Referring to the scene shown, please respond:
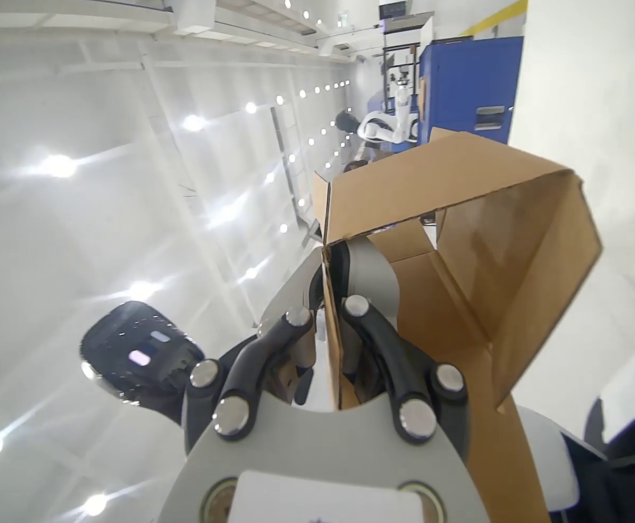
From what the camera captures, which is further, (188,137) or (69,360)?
(188,137)

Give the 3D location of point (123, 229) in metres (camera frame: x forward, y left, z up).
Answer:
(3.101, 2.434, 0.398)

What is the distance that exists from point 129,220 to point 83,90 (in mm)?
1599

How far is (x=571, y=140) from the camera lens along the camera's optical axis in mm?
366

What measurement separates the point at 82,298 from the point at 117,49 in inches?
123.66

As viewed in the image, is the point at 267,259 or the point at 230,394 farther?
the point at 267,259

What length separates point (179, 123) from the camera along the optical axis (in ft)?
11.854

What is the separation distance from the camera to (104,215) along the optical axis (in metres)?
2.915

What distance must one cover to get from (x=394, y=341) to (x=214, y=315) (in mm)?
4613

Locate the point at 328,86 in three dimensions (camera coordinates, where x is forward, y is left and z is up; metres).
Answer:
(6.623, -0.347, 4.806)

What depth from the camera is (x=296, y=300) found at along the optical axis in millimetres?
97

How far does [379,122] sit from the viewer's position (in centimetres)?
210.8

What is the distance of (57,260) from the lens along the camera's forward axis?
257.3 centimetres

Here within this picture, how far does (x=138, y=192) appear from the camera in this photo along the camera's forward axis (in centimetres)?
323.3

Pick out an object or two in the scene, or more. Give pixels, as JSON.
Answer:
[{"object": "carton", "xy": [477, 217]}]

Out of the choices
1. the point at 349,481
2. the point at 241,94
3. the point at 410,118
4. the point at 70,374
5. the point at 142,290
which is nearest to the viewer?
the point at 349,481

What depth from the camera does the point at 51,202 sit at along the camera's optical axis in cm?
249.3

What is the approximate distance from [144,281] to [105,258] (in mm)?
548
